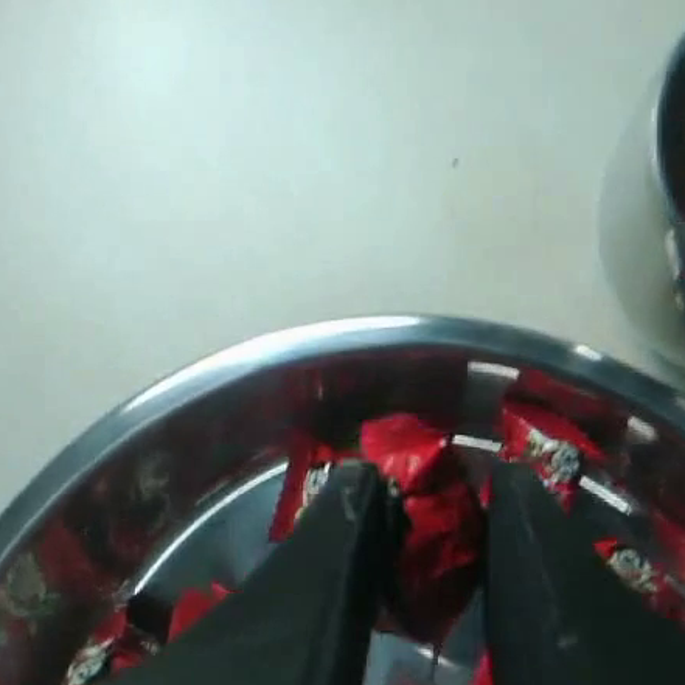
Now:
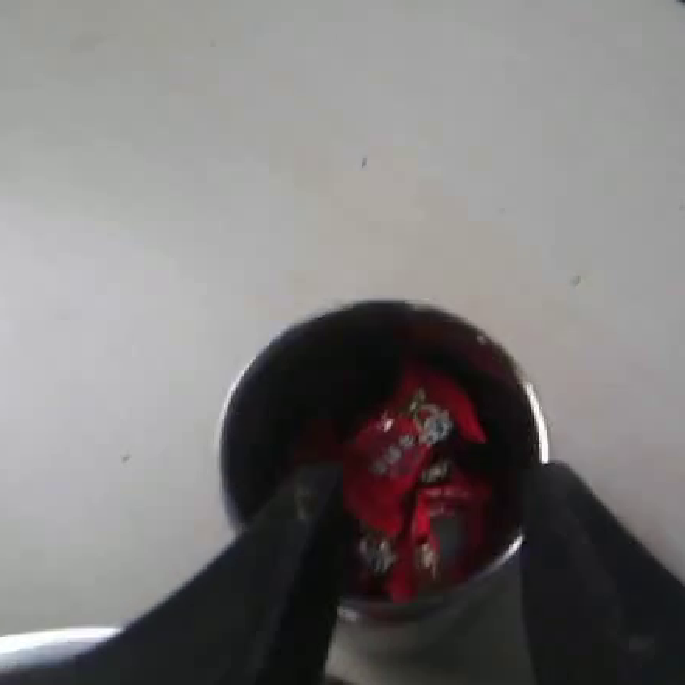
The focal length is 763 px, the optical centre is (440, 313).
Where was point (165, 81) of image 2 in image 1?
out of view
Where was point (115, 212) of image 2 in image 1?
out of view
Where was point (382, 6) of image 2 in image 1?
out of view
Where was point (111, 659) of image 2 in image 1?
on the gripper
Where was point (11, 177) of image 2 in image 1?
out of view
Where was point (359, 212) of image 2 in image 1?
out of view
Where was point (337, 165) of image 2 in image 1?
out of view
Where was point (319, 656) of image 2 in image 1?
on the gripper
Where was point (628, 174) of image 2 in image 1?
out of view
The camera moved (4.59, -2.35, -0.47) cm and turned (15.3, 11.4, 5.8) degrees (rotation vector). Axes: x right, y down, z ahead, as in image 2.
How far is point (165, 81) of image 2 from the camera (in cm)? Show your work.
In image 1: out of view, so can't triangulate
Depth ≈ 28.7 cm
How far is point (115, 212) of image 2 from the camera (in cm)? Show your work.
In image 1: out of view, so can't triangulate
Depth ≈ 25.9 cm
